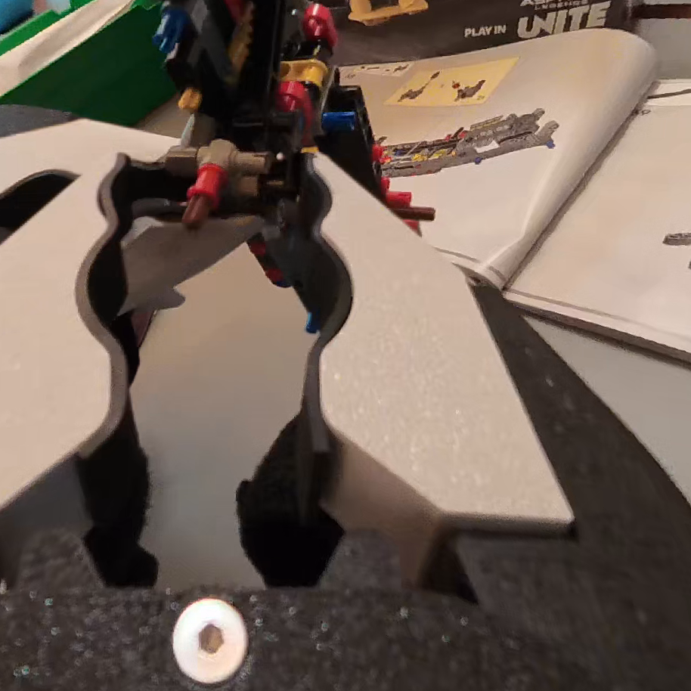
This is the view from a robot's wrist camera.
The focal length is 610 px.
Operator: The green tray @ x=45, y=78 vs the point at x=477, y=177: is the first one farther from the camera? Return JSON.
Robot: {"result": true}
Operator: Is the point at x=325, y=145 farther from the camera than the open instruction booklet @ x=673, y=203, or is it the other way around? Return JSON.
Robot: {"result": "open instruction booklet @ x=673, y=203"}
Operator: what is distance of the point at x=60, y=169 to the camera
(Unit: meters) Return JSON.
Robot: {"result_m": 0.154}
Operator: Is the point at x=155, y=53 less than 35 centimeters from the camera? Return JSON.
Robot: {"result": false}
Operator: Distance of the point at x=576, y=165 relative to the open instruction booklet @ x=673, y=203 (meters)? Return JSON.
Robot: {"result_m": 0.045}
